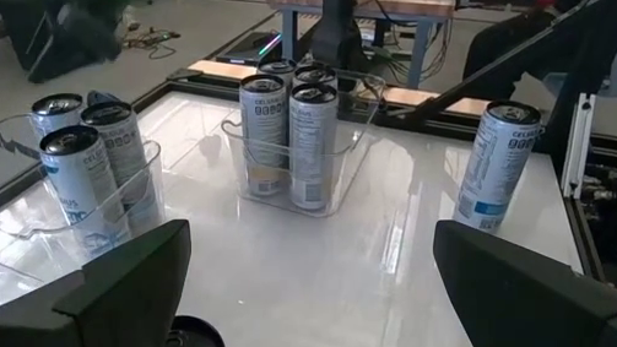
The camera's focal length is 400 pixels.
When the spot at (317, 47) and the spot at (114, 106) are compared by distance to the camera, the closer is the spot at (114, 106).
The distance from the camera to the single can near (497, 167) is 45.4 centimetres.
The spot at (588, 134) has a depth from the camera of 59.2 centimetres.
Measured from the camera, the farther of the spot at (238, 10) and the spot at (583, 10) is the spot at (238, 10).
